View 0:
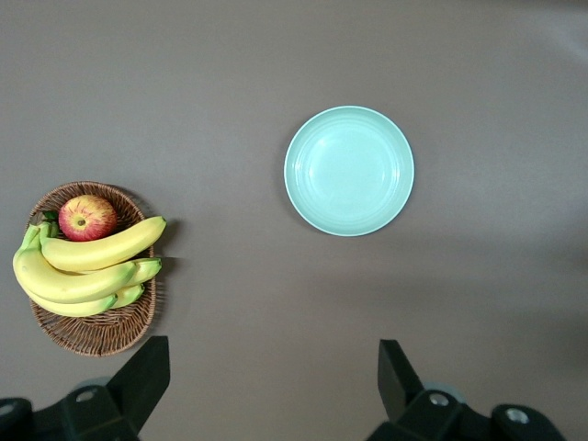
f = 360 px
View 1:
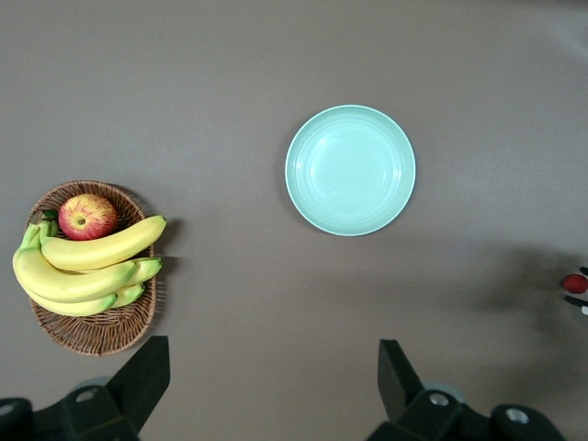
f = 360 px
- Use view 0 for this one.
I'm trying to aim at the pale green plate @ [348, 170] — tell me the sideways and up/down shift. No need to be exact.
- 91 millimetres right, then 112 millimetres up
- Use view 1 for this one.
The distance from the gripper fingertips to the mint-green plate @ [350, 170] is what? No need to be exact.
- 434 millimetres
